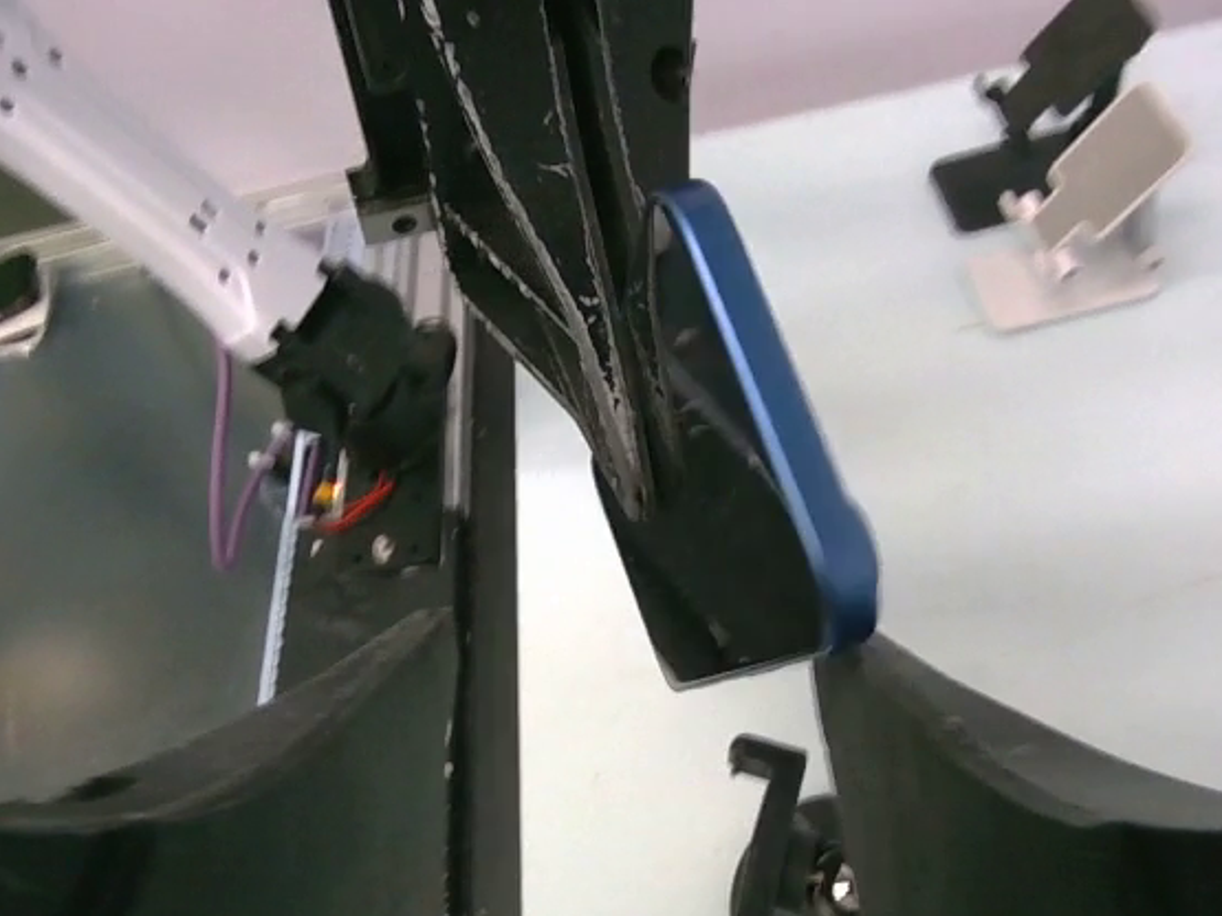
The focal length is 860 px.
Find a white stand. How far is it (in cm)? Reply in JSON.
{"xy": [1110, 269], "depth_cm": 56.2}
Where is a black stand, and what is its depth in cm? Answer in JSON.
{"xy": [1077, 58], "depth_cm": 52.1}
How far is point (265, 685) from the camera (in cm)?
54.6
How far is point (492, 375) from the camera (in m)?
0.636
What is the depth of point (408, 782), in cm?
11.9
